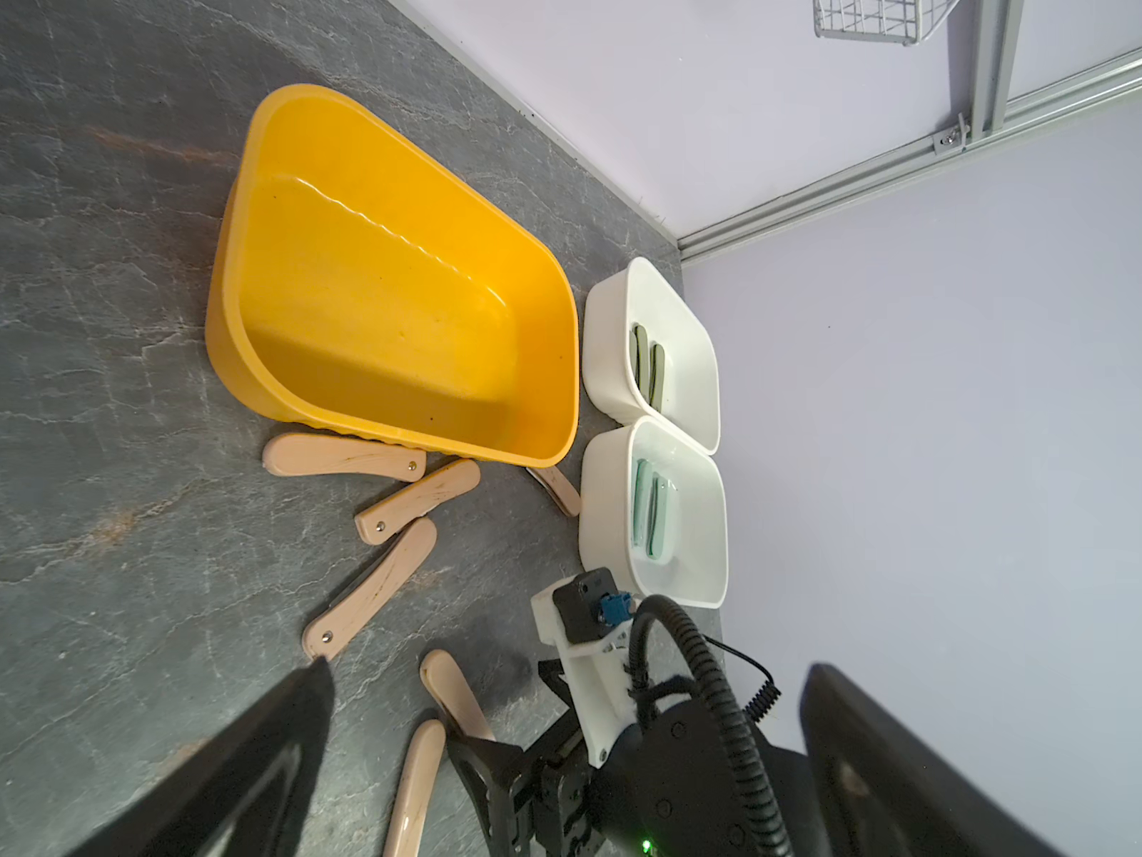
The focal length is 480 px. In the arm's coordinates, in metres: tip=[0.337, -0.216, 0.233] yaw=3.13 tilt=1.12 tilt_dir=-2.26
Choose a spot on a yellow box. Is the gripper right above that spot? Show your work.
Yellow box: at (395, 319)
Spot straight below the gripper: (179, 635)
Gap right in the picture ~ 0.086 m
Gap up in the picture ~ 0.184 m
Picture right, in the arm's axes = (cos(yaw), sin(yaw)) = (cos(3.13), sin(3.13)) = (-1.000, 0.012)
Picture up, in the arm's axes = (-sin(yaw), cos(yaw)) = (-0.012, -1.000)
Move = gap right * picture right + gap up * picture up = 0.086 * (-1.000, 0.012) + 0.184 * (-0.012, -1.000) = (-0.088, -0.183) m
Target = tip + move = (0.337, -0.216) + (-0.088, -0.183) = (0.249, -0.399) m
Distance to move = sqrt((-0.088)**2 + (-0.183)**2) = 0.203 m
Lined up (within 0.02 m)? 0.203 >= 0.02, so no
